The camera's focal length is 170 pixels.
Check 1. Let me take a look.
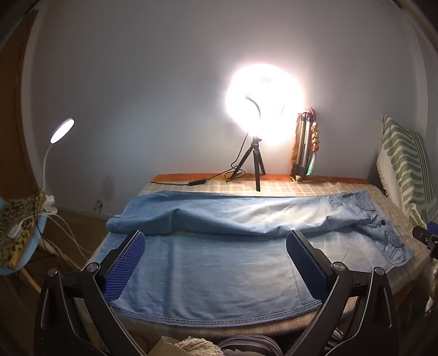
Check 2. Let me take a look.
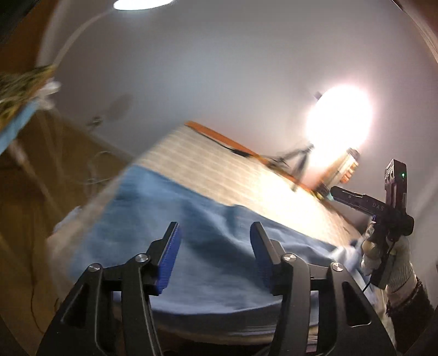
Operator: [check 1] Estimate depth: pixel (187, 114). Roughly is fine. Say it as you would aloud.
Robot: fifty-nine centimetres
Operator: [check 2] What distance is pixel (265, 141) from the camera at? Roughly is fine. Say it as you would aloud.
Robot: fifty-nine centimetres
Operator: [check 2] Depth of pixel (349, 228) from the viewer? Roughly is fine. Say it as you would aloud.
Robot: sixty-four centimetres
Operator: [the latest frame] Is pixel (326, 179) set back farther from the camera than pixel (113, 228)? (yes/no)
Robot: yes
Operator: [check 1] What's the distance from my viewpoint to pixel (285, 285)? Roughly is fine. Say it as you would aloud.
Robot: twenty-one centimetres
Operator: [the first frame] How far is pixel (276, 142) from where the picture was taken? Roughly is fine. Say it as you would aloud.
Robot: sixty centimetres
